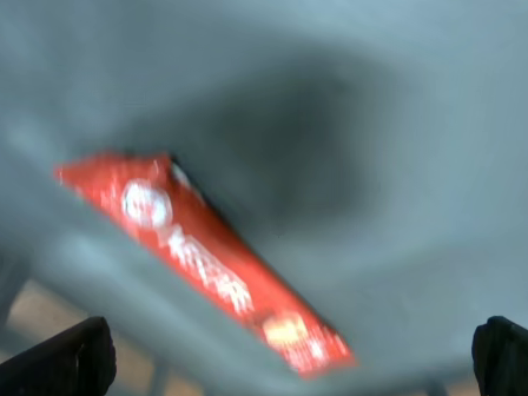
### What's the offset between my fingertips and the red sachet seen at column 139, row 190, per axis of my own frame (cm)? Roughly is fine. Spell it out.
Left five centimetres / up two centimetres / forward three centimetres.

